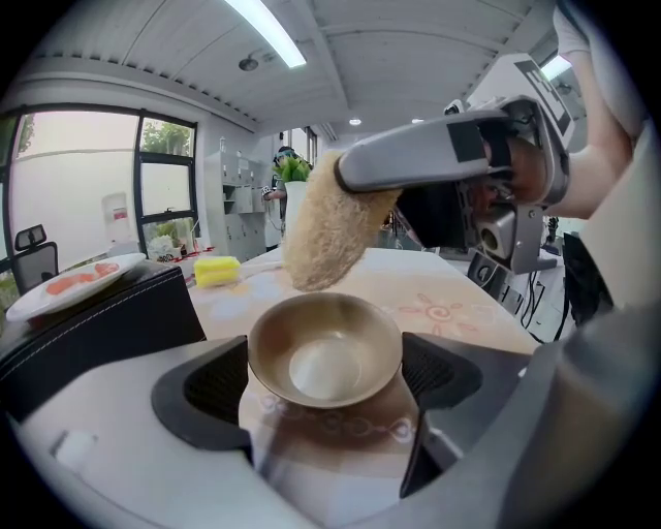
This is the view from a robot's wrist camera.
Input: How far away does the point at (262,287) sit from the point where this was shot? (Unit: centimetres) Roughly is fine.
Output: 28 cm
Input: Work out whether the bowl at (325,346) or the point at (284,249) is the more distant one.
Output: The bowl at (325,346)
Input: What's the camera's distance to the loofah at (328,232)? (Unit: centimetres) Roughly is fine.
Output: 10 cm
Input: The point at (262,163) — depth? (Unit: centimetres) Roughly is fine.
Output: 256 cm
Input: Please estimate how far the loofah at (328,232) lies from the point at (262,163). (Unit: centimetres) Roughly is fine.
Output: 329 cm
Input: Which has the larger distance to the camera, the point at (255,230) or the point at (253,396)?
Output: The point at (255,230)
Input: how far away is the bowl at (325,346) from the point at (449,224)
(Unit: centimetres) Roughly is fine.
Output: 17 cm
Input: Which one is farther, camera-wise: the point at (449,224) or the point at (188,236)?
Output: The point at (188,236)
